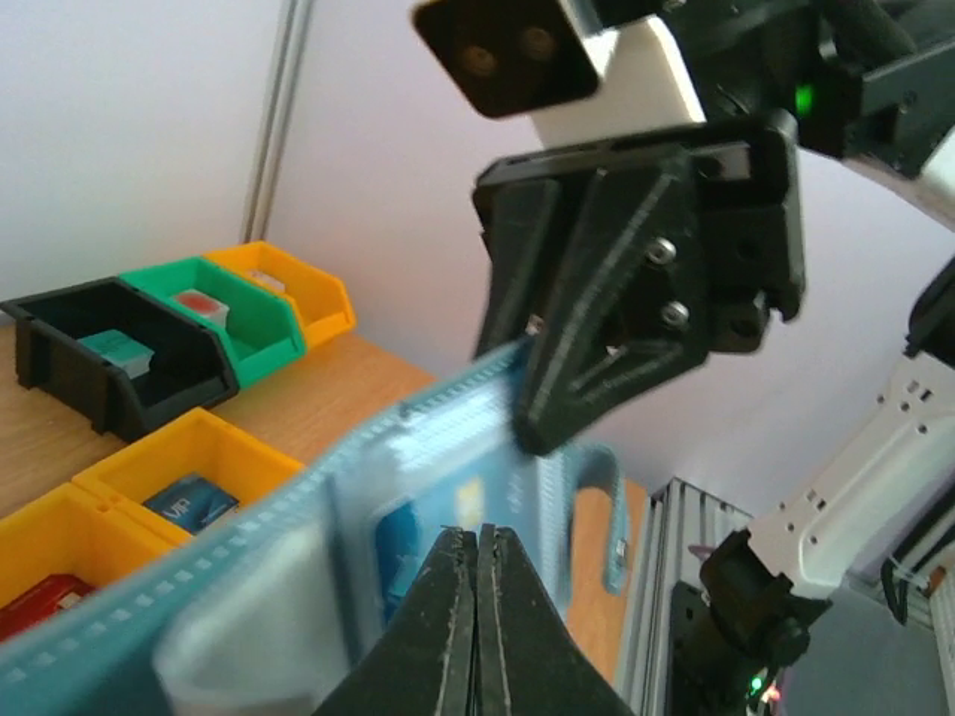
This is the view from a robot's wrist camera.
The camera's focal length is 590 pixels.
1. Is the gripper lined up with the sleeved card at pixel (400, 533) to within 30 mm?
yes
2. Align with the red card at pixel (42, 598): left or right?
Left, as far as I can tell.
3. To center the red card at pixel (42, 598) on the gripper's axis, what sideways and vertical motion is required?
Go 28.5 cm left and 23.7 cm down.
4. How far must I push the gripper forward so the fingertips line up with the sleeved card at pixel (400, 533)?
Close to 1.4 cm.
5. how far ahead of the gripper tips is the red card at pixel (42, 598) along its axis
Approximately 19.4 cm.
